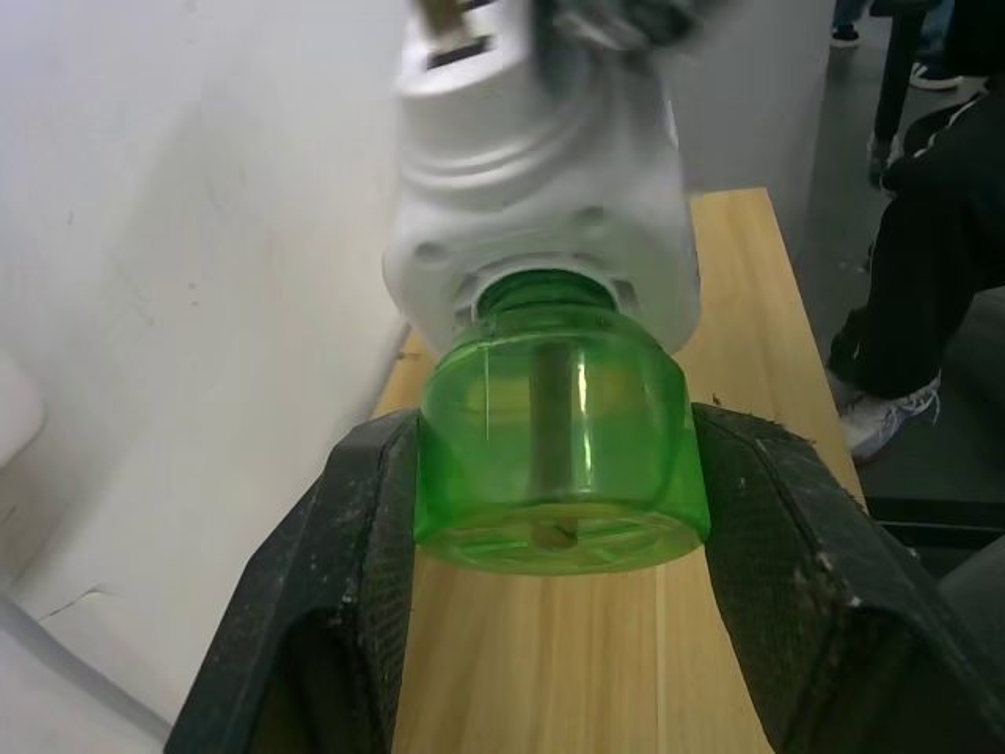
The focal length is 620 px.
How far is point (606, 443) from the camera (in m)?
0.084
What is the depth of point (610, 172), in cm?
8.8
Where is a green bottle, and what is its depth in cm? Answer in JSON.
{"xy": [559, 467], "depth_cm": 8.2}
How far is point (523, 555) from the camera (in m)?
0.096
